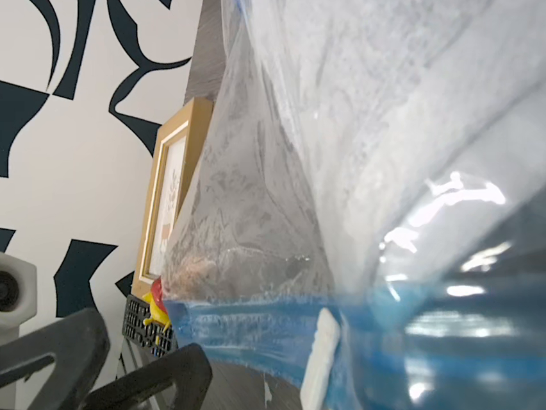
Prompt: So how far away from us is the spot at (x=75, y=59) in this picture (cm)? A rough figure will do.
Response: 53

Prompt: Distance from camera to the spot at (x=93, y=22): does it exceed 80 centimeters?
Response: no

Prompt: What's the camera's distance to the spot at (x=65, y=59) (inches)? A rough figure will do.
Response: 21

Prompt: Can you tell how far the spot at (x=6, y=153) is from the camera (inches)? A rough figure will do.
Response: 20

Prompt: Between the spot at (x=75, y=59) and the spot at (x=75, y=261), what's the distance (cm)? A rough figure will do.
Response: 25

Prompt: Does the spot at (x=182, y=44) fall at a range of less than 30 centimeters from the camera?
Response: no

